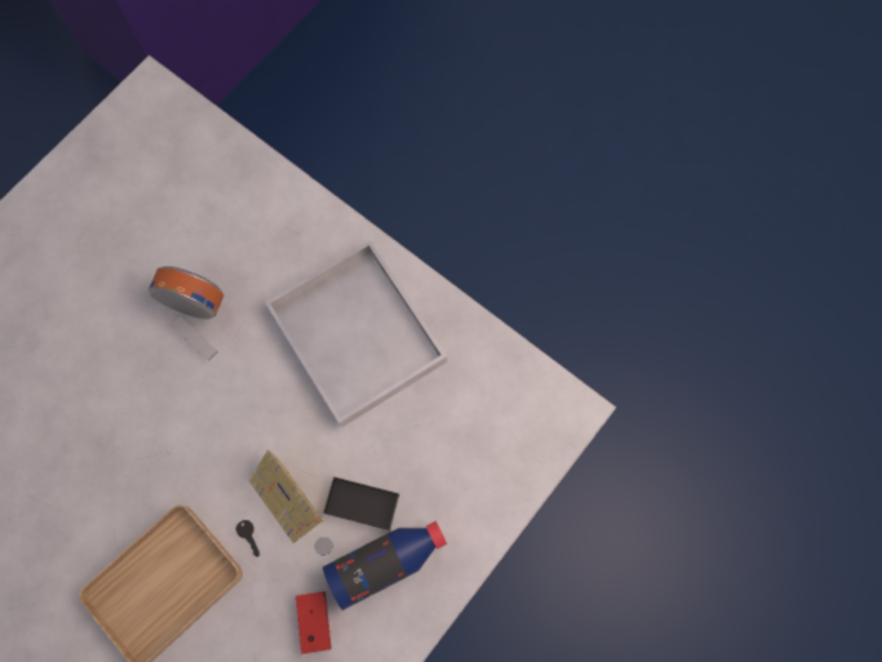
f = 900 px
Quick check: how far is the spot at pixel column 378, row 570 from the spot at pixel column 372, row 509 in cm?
around 8.8 cm
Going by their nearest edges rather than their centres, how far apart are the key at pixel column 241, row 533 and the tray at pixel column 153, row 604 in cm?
around 1.9 cm
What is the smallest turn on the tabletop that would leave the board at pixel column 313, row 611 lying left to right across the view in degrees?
around 82°
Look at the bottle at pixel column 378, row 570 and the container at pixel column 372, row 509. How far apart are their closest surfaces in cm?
around 0.6 cm
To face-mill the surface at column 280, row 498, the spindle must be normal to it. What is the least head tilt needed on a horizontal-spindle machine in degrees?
around 32°
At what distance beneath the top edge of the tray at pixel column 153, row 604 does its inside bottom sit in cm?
around 1.9 cm
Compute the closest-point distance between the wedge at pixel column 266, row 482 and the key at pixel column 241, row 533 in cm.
around 2.5 cm
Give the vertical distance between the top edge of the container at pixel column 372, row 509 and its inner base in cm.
around 1.3 cm
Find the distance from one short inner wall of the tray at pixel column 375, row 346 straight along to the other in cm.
around 16.9 cm
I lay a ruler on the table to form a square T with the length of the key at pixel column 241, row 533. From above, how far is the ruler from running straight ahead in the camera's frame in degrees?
around 62°
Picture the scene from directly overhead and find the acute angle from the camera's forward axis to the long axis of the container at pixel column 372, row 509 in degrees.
around 75°
